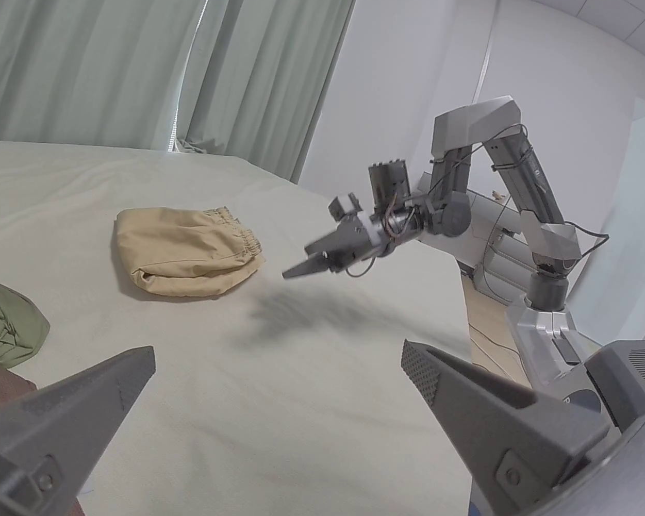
Query: What's the distance to the point at (51, 220) from the camera position, in mm? Just the number.
Result: 327
Query: Say whether the point at (457, 26) sits closer to the lens than the point at (138, 71) does.
Result: no
Query: Depth estimate for the point at (296, 251), please. I need it in mm. Just the number.
Result: 653
Query: distance camera the point at (425, 117)
I need it in mm. Just the number.
Result: 2345
